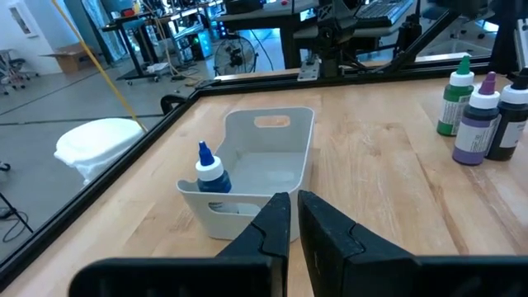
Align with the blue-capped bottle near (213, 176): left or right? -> Left
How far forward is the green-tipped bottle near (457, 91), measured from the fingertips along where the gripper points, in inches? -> 11 in
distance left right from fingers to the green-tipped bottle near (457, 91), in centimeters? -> Right 26 cm
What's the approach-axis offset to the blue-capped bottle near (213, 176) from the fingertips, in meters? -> 0.16 m
